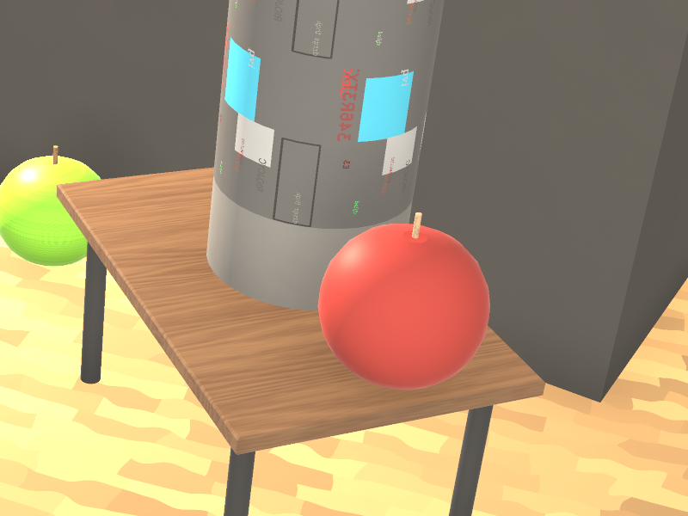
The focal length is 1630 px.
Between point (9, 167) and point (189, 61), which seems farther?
point (9, 167)

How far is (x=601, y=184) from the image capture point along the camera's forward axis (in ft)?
2.60

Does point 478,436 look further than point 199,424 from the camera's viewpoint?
No

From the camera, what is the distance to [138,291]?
2.265 ft

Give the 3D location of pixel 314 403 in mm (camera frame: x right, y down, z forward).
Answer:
(-12, 57, 633)

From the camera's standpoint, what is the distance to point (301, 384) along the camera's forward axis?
643 millimetres

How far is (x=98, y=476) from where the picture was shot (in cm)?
73.8

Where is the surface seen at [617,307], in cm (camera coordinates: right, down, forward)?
(13.7, 2.5, 81.6)

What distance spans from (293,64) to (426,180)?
0.684 feet

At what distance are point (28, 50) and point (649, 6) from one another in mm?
365

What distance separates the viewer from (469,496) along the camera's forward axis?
706 millimetres

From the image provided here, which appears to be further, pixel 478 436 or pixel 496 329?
pixel 496 329

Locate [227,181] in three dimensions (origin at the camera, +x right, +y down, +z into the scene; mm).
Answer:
(-49, -33, 687)

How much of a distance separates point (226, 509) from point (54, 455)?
5.16 inches

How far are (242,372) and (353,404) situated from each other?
4.7cm

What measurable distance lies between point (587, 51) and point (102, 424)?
0.953ft

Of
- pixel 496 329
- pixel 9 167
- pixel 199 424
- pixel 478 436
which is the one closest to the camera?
pixel 478 436

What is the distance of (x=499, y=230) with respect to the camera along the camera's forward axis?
2.722 ft

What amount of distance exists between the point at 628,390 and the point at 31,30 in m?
0.39

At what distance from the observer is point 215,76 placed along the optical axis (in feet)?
2.86

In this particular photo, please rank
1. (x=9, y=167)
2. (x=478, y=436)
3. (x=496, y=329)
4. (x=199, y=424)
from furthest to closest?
(x=9, y=167), (x=496, y=329), (x=199, y=424), (x=478, y=436)

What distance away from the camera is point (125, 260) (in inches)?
28.05

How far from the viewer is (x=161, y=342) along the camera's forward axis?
0.67 meters
